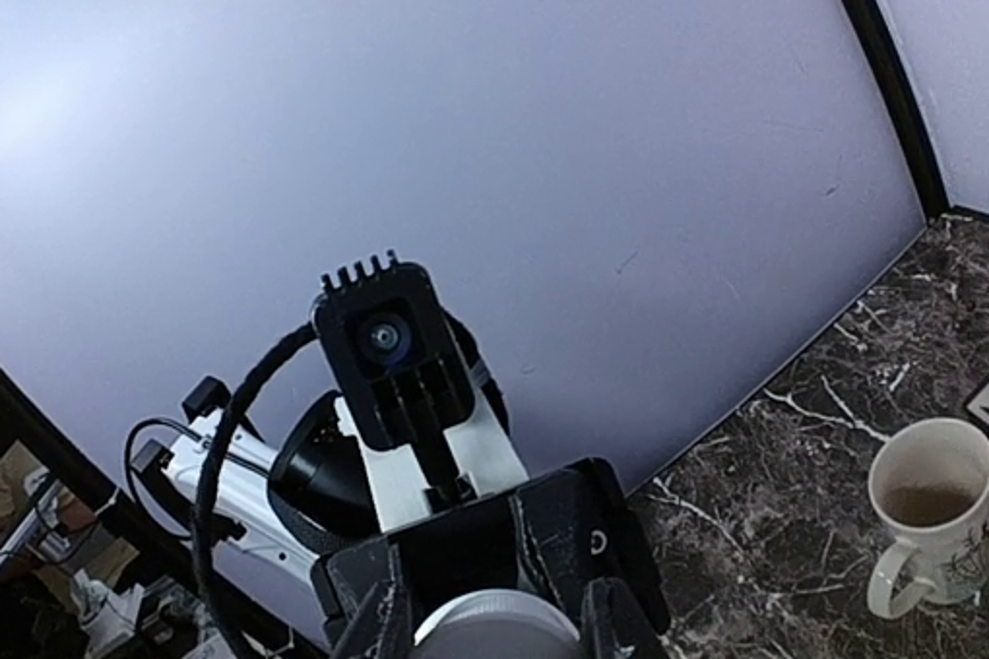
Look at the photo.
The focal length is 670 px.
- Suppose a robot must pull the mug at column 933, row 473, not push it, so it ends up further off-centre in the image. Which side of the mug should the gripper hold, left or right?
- right
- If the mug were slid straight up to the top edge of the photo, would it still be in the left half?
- no
